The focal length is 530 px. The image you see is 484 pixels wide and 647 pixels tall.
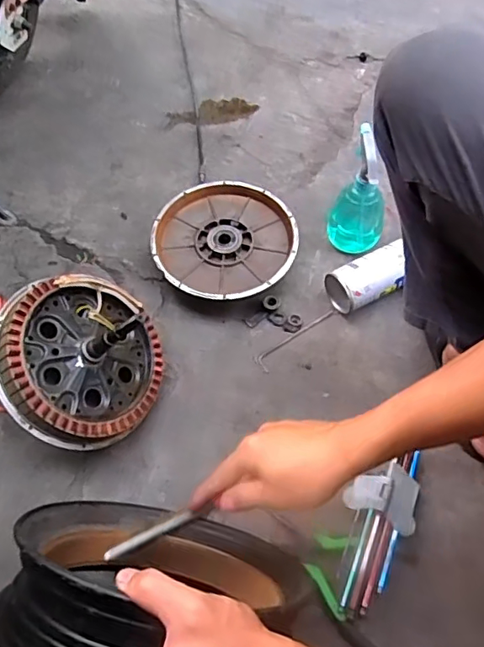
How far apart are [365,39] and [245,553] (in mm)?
1021

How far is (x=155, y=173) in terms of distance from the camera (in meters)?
0.936

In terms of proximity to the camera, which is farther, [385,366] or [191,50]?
[191,50]

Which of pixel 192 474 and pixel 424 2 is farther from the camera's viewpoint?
pixel 424 2

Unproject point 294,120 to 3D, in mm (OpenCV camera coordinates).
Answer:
(100, -388, 992)

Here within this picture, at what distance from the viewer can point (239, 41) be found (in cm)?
110.5

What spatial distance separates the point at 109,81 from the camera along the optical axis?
1041 mm

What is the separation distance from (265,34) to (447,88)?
33.06 inches

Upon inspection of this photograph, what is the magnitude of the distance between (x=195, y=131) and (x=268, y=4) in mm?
406

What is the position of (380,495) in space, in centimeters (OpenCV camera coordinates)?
(15.9, 19.7, 63.1)

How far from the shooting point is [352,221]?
0.820 m

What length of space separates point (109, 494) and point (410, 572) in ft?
1.182

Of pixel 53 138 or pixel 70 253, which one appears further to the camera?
pixel 53 138

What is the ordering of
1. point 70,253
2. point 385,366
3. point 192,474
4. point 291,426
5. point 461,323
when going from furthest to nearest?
1. point 70,253
2. point 385,366
3. point 192,474
4. point 461,323
5. point 291,426

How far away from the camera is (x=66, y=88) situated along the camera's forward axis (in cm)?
103.6

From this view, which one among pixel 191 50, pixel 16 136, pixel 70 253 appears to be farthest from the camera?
pixel 191 50

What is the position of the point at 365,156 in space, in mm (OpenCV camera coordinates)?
(172, -232, 722)

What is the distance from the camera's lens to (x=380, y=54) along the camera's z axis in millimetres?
1065

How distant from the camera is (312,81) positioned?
3.455ft

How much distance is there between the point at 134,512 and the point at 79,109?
0.764m

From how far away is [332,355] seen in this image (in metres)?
0.765

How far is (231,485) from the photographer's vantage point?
0.485 m

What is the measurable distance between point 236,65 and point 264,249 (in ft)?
1.617
